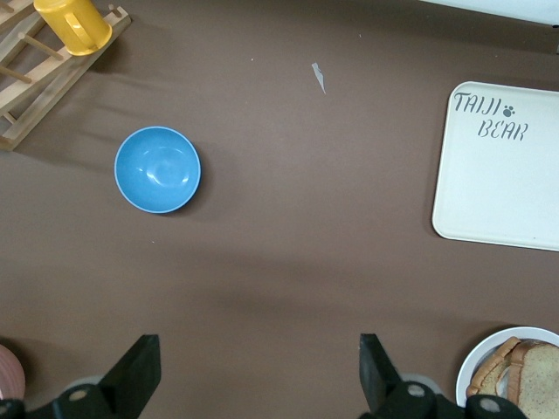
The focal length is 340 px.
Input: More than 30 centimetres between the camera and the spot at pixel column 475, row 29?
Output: Yep.
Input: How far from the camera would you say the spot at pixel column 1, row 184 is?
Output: 57.3 centimetres.
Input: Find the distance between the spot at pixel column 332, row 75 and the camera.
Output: 56.4 centimetres.
